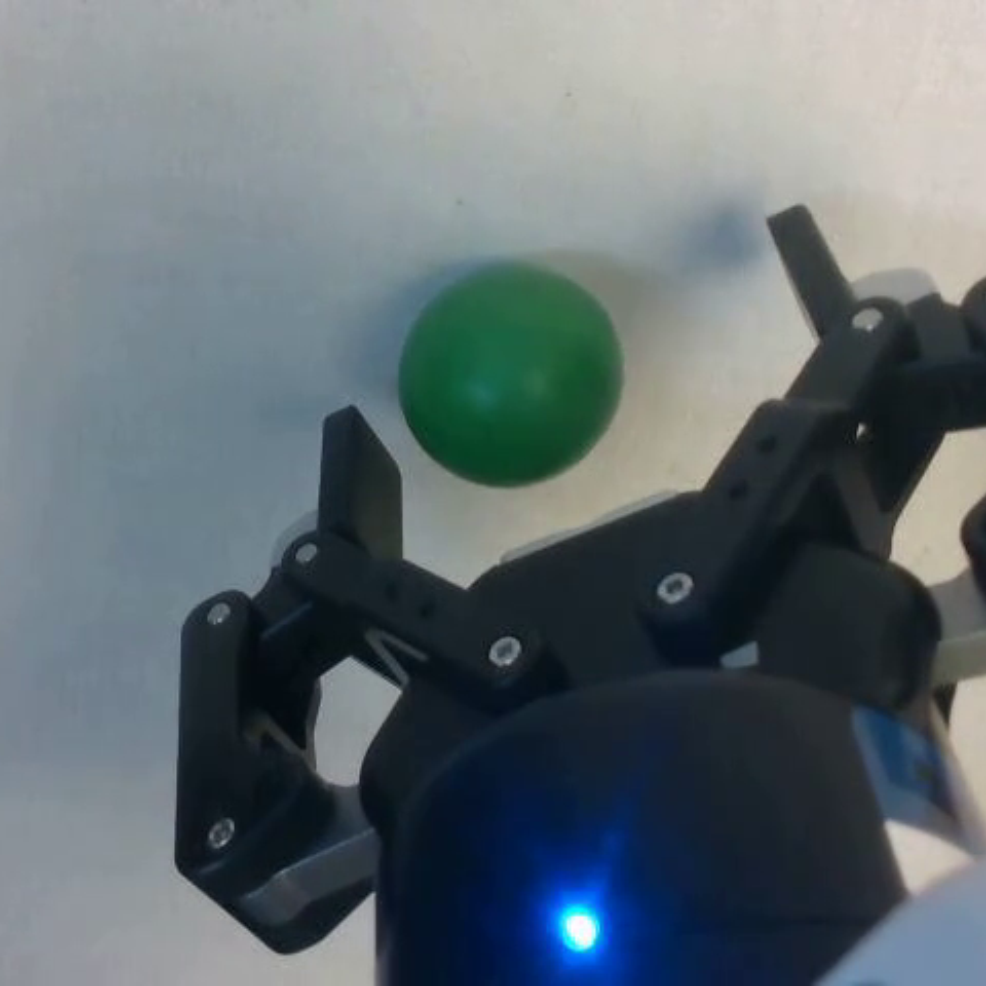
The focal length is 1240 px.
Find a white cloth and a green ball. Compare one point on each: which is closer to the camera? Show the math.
White cloth: pixel (66, 247), depth ≈ 25.7 cm
Green ball: pixel (508, 374), depth ≈ 22.6 cm
Comparison: 22.6 < 25.7
Answer: green ball
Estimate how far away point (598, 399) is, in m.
0.23
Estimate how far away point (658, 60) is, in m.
0.23
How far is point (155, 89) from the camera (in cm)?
23.5
